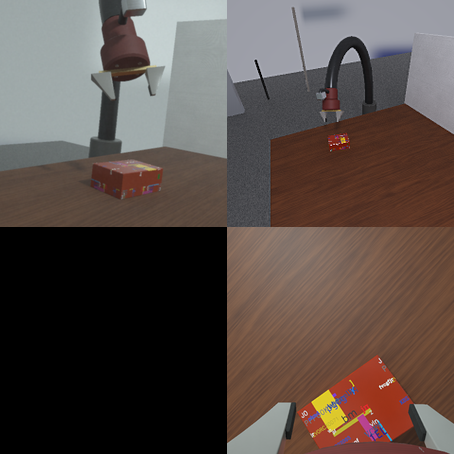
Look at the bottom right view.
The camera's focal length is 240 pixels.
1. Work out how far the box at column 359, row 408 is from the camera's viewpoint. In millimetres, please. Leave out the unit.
211
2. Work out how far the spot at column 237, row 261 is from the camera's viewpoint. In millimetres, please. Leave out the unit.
289
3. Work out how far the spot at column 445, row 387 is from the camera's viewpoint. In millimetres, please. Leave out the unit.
235
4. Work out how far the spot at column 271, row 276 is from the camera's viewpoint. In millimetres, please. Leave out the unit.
278
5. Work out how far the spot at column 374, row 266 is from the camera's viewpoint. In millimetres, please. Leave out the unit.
257
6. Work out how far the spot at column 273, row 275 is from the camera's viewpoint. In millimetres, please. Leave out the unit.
278
